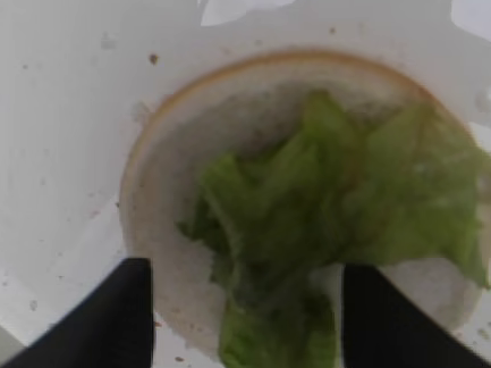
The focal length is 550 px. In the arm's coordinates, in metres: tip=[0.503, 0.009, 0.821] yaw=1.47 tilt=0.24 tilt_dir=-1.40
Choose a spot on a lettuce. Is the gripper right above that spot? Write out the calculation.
Lettuce: at (338, 225)
Going straight down, the gripper lands at: (248, 303)
Error right in the image ≈ 0.017 m
Error up in the image ≈ 0.019 m
Image right, in the arm's axes = (cos(yaw), sin(yaw)) = (cos(1.47), sin(1.47)) = (0.101, 0.995)
Image up, in the arm's axes = (-sin(yaw), cos(yaw)) = (-0.995, 0.101)
Move = error right * image right + error up * image up = 0.017 * (0.101, 0.995) + 0.019 * (-0.995, 0.101) = (-0.017, 0.019) m
Goal = tip + move = (0.503, 0.009) + (-0.017, 0.019) = (0.486, 0.028) m
Distance to move = sqrt((-0.017)^2 + 0.019^2) = 0.025 m
Lined up (within 0.02 m)? 0.025 >= 0.02, so no
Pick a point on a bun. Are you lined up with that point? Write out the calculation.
Bun: at (168, 189)
Going straight down, the gripper lands at: (248, 303)
Error right in the image ≈ -0.027 m
Error up in the image ≈ 0.010 m
Image right, in the arm's axes = (cos(yaw), sin(yaw)) = (cos(1.47), sin(1.47)) = (0.101, 0.995)
Image up, in the arm's axes = (-sin(yaw), cos(yaw)) = (-0.995, 0.101)
Move = error right * image right + error up * image up = -0.027 * (0.101, 0.995) + 0.010 * (-0.995, 0.101) = (-0.013, -0.026) m
Goal = tip + move = (0.503, 0.009) + (-0.013, -0.026) = (0.490, -0.017) m
Distance to move = sqrt((-0.013)^2 + (-0.026)^2) = 0.029 m
Lined up (within 0.02 m)? 0.029 >= 0.02, so no
